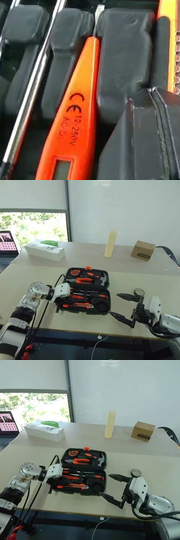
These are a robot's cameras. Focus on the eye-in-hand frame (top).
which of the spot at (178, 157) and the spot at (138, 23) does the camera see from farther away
the spot at (138, 23)
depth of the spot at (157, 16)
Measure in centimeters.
13.1 cm
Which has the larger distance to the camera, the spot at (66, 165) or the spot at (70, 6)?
the spot at (70, 6)
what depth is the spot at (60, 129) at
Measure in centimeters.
10.9 cm
